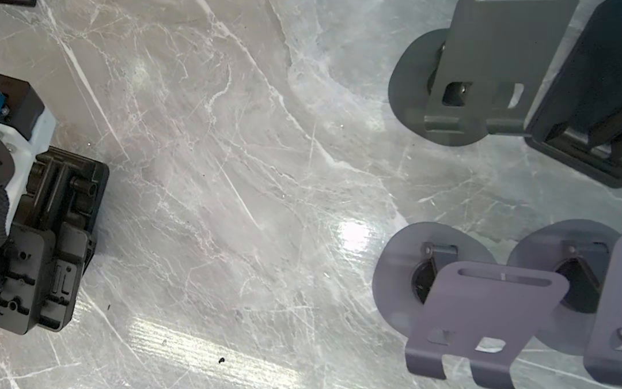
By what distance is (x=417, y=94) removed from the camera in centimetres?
33.7

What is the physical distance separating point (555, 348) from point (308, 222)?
0.603 feet

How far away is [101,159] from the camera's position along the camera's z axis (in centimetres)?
31.6

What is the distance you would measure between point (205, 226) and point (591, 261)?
0.874ft

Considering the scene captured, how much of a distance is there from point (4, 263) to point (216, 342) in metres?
0.171

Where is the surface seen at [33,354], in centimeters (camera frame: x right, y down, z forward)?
(-24.6, 13.6, 29.6)

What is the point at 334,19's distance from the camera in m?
0.340

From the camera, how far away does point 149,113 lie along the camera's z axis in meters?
0.323

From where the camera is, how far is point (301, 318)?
31.6 cm

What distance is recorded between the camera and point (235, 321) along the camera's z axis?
31.2 cm

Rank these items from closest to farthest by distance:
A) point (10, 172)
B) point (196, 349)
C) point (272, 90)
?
point (10, 172), point (196, 349), point (272, 90)

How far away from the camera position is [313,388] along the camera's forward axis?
0.312 metres

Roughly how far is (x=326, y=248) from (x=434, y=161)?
10.2 cm

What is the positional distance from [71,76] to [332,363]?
1.071ft

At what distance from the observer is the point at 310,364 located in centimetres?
31.3

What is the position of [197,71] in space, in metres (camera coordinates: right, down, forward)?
(-0.100, -0.102, 0.329)

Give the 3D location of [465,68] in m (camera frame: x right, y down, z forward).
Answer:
(0.089, -0.072, 0.273)

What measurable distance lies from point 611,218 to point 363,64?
0.197m

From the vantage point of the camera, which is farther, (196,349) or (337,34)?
(337,34)

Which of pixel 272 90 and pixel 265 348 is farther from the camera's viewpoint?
pixel 272 90

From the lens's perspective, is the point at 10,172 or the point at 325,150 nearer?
the point at 10,172

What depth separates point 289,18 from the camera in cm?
33.8

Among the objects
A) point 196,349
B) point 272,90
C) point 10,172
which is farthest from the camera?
point 272,90
